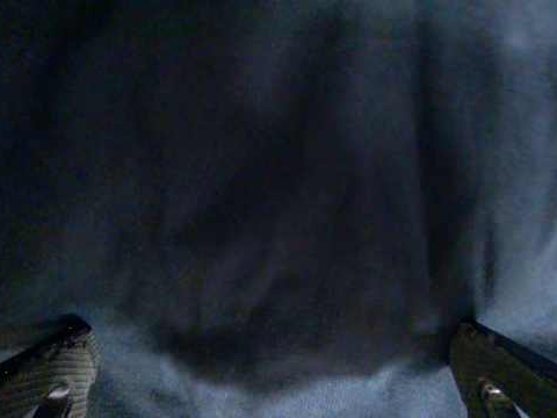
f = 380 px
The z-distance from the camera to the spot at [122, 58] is 95 millimeters.
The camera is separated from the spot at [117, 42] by 94 millimeters.
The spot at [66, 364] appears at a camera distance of 82 millimeters.
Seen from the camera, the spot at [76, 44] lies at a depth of 93 millimeters.
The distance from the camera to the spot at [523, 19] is 94 millimeters.
